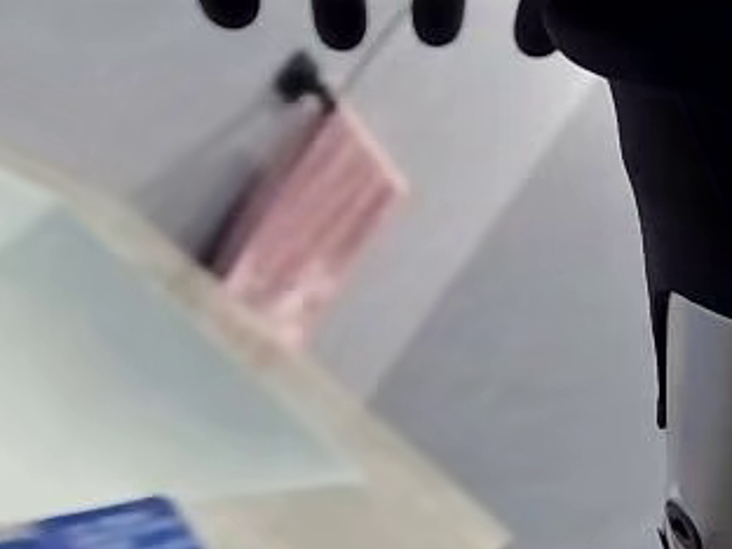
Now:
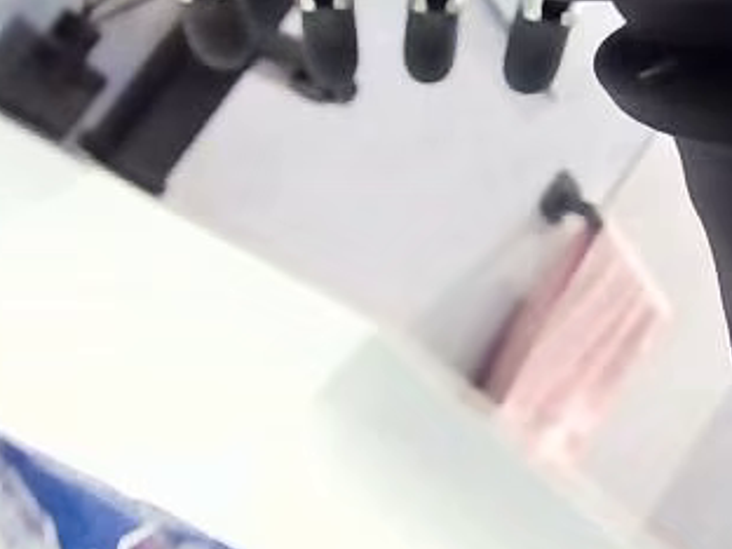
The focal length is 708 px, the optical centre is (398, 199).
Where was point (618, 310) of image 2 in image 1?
[354, 186]
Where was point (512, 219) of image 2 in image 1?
[246, 94]
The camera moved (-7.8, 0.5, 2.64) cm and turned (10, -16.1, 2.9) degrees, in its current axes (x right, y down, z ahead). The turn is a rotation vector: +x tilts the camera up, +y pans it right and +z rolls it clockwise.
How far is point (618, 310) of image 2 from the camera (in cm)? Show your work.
Same point in image 1: (354, 186)
Lens distortion: small
Without the rotation = (354, 186) rotated by (-10, 16.1, -2.9) degrees = (559, 310)
Shift in x = 559 - 618 = -59 px
Pixels from centre = 559 - 398 = 161 px
Depth = (focal length * move right - pixels from centre * move ahead) / shift = (708 * (-7.8) - 161 * 2.64) / (-59) = (-5522.4 - 425.04) / (-59) = -5947.44 / (-59) = 100.8 cm
